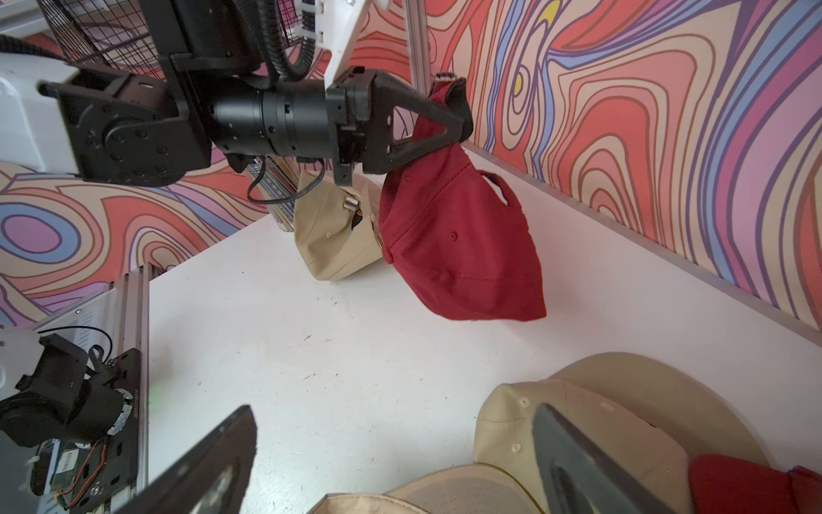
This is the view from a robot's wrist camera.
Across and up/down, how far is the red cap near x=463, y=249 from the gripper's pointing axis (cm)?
Move the gripper 5.6 centimetres right and 2.0 centimetres down.
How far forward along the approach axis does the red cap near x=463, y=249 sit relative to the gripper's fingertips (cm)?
Looks like 16.9 centimetres.
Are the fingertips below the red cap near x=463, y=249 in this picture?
Yes.
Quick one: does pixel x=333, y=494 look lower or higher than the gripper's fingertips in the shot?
In the shot, pixel x=333, y=494 appears lower than the gripper's fingertips.
